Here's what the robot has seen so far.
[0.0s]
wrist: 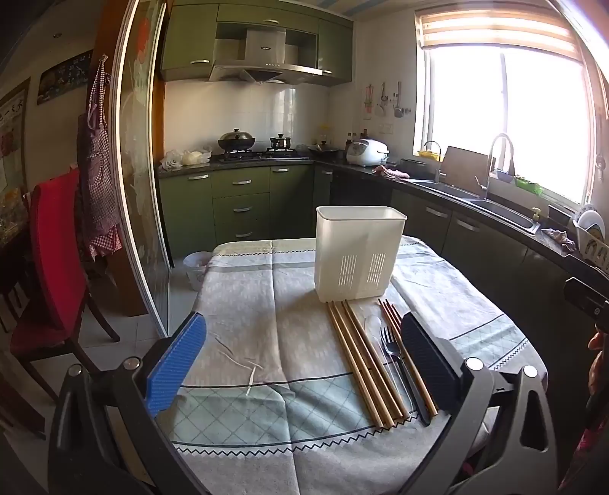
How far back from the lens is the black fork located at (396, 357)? 0.293 m.
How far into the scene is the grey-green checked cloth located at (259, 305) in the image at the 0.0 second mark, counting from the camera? 0.393 m.
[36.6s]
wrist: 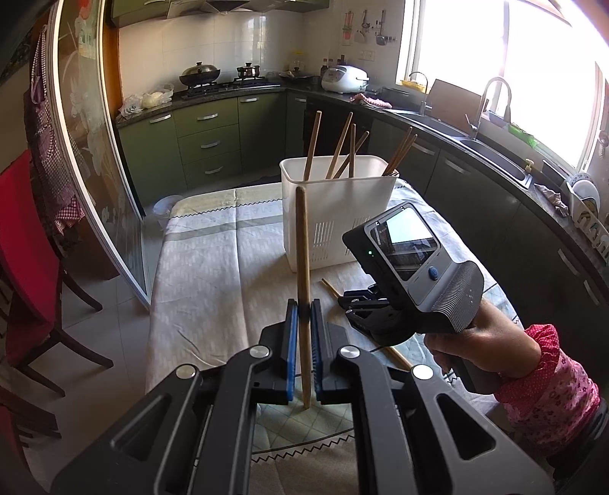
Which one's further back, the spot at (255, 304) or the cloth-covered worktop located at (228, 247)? The cloth-covered worktop located at (228, 247).
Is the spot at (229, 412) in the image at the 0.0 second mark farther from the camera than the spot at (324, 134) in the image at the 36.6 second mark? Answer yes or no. No.
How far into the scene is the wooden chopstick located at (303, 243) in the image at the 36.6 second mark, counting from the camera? 0.124 m.
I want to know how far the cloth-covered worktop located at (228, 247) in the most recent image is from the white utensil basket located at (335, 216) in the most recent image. 0.196 m.
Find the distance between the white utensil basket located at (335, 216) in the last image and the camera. 0.287 m.
